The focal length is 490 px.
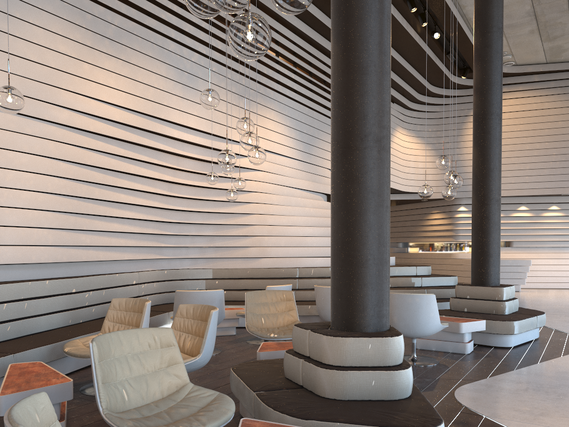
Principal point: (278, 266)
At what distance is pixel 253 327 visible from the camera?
516cm

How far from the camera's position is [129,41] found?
577 cm

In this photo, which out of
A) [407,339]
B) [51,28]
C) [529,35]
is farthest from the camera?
[529,35]

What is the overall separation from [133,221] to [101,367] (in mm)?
4239

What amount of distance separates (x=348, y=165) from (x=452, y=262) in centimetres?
1327

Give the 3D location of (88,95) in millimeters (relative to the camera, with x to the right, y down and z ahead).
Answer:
(-2070, -1857, 5317)

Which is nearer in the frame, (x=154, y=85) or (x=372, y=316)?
(x=372, y=316)

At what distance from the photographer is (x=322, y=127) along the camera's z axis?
9.88m

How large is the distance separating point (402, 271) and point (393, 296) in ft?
12.1

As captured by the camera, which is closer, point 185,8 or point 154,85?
point 154,85

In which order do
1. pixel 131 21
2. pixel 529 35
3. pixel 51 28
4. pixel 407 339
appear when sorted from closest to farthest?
1. pixel 51 28
2. pixel 131 21
3. pixel 407 339
4. pixel 529 35

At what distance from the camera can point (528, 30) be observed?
1105 cm

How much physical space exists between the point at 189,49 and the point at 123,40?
116 cm

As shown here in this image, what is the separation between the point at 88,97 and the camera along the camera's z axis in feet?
17.5

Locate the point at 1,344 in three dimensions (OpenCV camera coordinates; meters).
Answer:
(-2.47, 0.70, 4.36)

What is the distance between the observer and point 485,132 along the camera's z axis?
21.8ft

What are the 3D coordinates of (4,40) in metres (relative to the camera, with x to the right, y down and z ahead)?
(-2.55, -2.10, 4.55)

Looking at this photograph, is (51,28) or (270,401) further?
(51,28)

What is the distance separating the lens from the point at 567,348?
5.97m

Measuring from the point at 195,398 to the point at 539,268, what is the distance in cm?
1477

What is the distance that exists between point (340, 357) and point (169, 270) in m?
5.25

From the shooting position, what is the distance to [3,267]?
472 cm

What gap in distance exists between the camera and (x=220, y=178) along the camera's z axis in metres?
7.58
